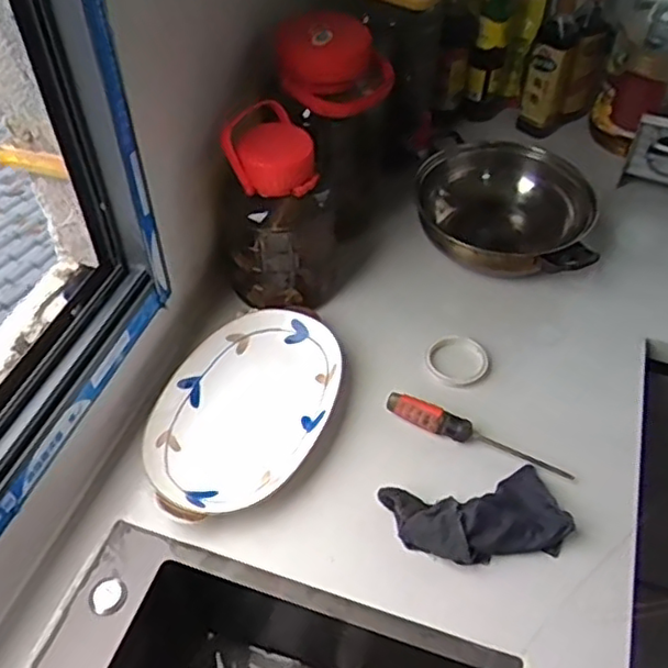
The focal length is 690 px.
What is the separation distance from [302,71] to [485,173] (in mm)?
380

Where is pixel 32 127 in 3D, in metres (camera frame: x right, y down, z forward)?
(-0.329, -0.225, 0.748)

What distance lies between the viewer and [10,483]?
0.664 metres

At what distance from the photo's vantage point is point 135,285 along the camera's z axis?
832mm

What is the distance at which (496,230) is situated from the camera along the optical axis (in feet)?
3.493

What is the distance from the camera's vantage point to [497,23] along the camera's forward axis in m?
1.177

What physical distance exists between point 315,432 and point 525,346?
0.465 metres

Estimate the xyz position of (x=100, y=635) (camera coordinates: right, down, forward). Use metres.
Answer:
(-0.231, 0.299, 0.678)

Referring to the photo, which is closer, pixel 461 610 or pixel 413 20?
pixel 461 610

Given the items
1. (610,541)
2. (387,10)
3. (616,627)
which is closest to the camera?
(616,627)

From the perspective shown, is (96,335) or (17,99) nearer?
(17,99)

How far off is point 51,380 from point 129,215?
8.05 inches

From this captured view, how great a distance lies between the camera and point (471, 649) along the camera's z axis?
0.673m

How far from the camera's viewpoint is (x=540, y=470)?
0.793 m

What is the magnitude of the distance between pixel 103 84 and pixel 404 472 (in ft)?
1.671

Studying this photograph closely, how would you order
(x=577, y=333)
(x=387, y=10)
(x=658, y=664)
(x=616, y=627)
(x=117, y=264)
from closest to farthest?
(x=616, y=627) < (x=117, y=264) < (x=387, y=10) < (x=577, y=333) < (x=658, y=664)

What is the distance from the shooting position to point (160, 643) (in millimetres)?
822

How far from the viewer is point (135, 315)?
2.649 feet

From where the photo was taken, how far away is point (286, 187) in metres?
0.823

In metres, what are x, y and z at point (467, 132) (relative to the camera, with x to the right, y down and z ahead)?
(0.249, -0.376, 1.279)

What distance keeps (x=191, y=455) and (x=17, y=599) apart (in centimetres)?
22.6

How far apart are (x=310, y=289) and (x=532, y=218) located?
1.330 ft

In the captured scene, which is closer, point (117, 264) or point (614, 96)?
point (117, 264)
